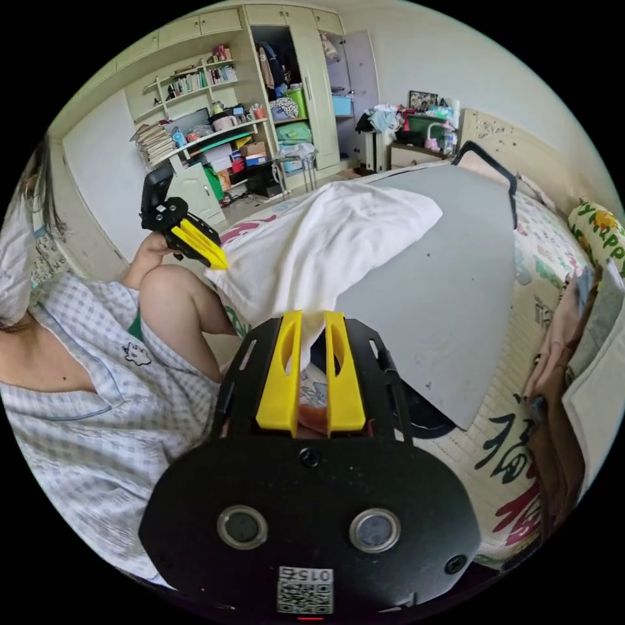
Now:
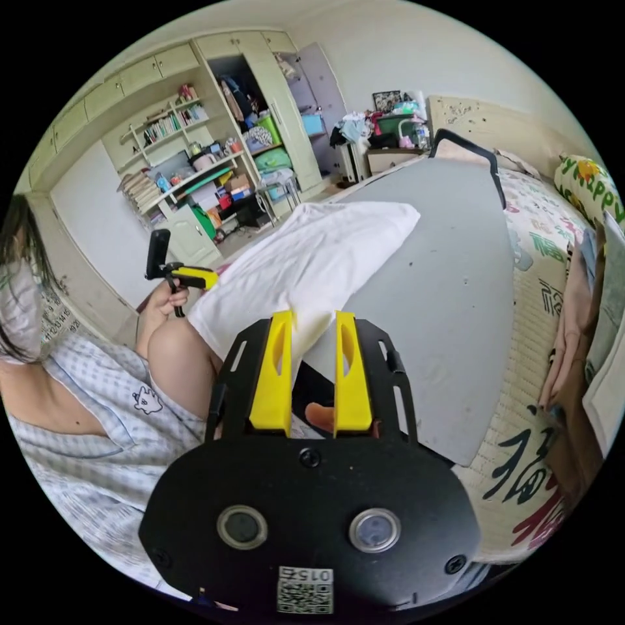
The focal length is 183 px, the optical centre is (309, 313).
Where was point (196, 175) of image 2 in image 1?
[214, 134]
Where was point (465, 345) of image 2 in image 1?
[467, 330]
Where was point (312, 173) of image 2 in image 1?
[331, 153]
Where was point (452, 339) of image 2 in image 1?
[458, 322]
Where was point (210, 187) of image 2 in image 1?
[226, 148]
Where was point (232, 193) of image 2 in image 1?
[247, 158]
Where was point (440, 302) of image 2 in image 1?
[451, 291]
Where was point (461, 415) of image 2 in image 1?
[461, 385]
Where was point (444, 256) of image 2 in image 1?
[458, 255]
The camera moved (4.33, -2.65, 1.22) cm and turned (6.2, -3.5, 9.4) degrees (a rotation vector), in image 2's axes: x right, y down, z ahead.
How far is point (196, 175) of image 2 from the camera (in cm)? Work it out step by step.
Same point in image 1: (214, 134)
Lens distortion: too large to triangulate
Depth by eye ≈ 135.1 cm
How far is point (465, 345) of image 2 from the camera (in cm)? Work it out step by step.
Same point in image 1: (467, 330)
Lens distortion: too large to triangulate
Depth by eye ≈ 14.4 cm
